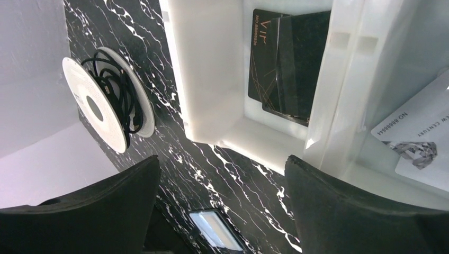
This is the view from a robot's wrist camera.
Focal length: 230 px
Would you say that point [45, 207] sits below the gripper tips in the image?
yes

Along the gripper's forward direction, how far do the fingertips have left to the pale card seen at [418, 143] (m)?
0.010 m

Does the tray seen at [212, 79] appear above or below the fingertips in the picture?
above

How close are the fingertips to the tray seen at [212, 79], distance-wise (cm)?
8.2 cm

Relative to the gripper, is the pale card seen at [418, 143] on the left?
no

